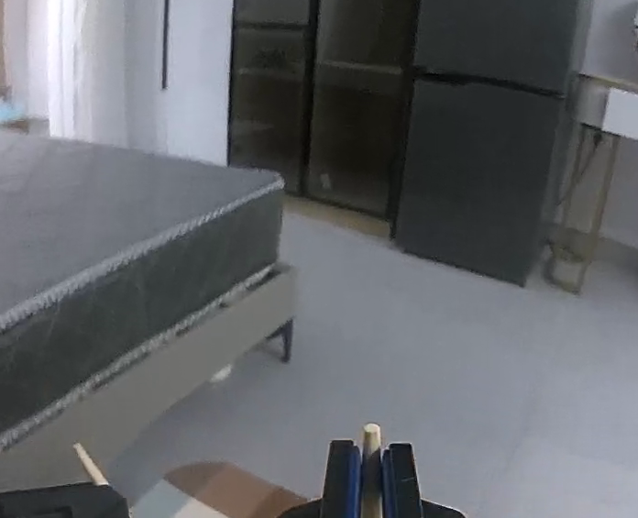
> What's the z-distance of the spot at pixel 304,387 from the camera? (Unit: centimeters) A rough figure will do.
approx. 129 cm
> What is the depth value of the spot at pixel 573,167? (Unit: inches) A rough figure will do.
approx. 76 in
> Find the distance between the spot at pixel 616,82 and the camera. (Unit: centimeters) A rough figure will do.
approx. 150 cm
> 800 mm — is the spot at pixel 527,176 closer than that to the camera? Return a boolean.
false
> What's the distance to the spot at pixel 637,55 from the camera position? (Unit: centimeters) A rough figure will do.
approx. 176 cm
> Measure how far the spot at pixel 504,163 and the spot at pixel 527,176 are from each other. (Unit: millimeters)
approx. 83 mm
